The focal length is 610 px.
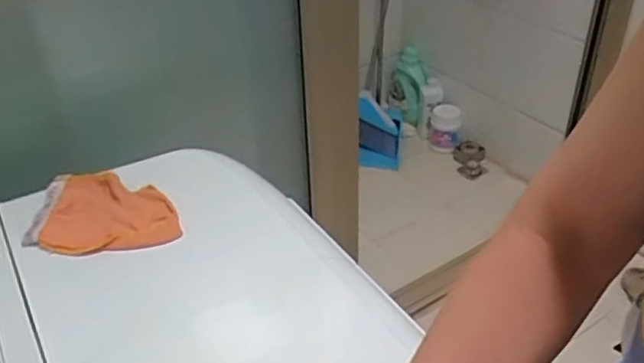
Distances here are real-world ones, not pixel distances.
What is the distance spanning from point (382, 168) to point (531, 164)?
0.48 metres

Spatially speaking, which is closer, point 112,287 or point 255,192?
point 112,287

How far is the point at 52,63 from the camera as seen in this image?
96.6cm

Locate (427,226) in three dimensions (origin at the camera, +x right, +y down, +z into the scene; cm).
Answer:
(31.8, 13.5, 183.7)

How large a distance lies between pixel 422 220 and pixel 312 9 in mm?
866

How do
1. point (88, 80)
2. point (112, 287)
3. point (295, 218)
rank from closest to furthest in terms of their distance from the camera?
point (112, 287) < point (295, 218) < point (88, 80)

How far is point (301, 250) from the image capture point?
24.88 inches

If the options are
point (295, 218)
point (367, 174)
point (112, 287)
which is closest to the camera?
point (112, 287)

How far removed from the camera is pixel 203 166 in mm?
730

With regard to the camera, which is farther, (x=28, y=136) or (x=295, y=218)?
(x=28, y=136)

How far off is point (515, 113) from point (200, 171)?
151.9cm

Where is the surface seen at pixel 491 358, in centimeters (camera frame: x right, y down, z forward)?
(9.7, 10.0, 34.6)

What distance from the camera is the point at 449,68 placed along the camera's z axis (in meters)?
2.12

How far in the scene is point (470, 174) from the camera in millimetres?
2019

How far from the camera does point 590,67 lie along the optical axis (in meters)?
1.62

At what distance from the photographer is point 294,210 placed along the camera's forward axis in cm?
67.5

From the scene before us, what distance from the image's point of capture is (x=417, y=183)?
201.4cm

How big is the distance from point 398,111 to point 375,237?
542mm

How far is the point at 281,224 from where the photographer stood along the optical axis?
25.77 inches

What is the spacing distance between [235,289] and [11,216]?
0.27 meters

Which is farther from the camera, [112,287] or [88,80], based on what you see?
[88,80]

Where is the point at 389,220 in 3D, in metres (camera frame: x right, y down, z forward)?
(0.207, 0.121, 1.858)

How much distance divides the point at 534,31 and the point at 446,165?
51.1 centimetres
